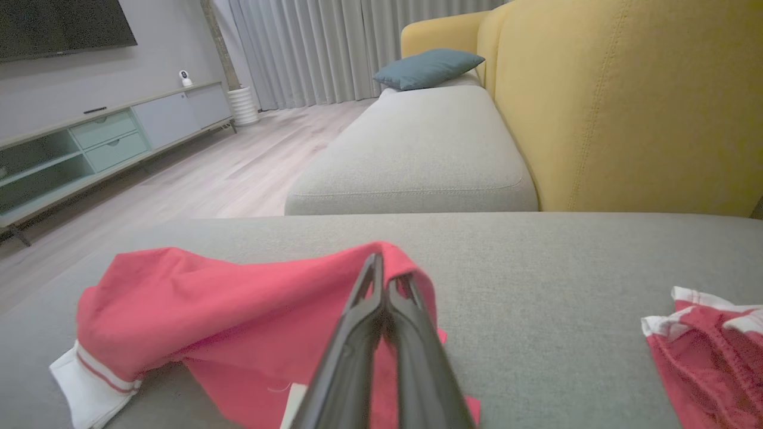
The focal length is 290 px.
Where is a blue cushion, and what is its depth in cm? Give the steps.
Location: (422, 70)
Endpoints: (383, 83), (473, 54)
Size in pixels = sqrt((473 - 383)**2 + (83 - 54)**2) = 95 px
Physical size ~ 50.0 cm
Distance from the camera = focal length * physical size / size in pixels = 290 * 50.0 / 95 = 152.6 cm
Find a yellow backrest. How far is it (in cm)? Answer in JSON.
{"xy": [621, 78], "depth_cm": 38.0}
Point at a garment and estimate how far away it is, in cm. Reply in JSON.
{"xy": [236, 319], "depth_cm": 19.6}
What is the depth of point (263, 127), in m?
3.048
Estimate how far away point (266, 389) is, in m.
0.208
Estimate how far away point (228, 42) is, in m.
3.248
